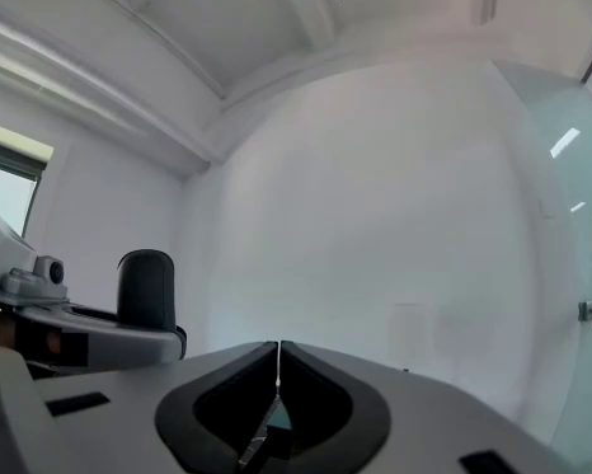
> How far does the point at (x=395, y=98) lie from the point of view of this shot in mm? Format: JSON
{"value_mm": 895}
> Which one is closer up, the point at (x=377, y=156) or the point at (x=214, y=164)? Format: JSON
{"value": "point at (x=377, y=156)"}
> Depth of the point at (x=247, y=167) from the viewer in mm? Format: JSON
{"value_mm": 1230}
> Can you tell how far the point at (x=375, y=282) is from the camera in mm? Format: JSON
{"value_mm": 757}
